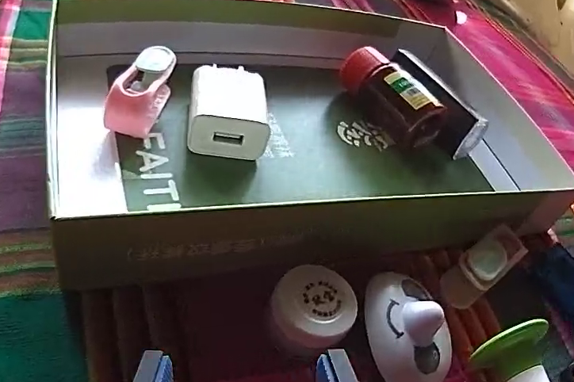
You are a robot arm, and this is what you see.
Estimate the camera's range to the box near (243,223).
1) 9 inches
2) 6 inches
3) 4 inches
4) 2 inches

2

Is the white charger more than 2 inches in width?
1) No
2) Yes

1

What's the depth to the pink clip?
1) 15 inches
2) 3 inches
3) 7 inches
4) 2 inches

3

